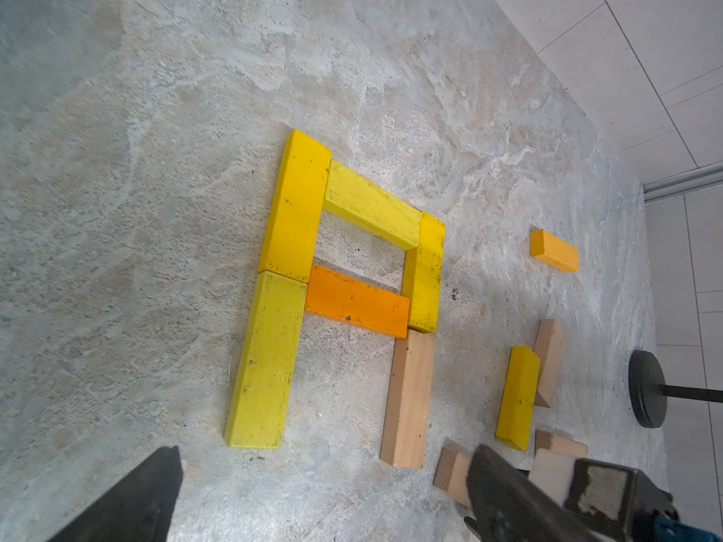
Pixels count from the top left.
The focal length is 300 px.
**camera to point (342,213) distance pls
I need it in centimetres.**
20.9 centimetres.

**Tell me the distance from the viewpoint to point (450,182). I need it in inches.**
12.0 inches.

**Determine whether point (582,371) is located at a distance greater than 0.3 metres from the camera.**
Yes.

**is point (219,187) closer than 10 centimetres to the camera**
No.

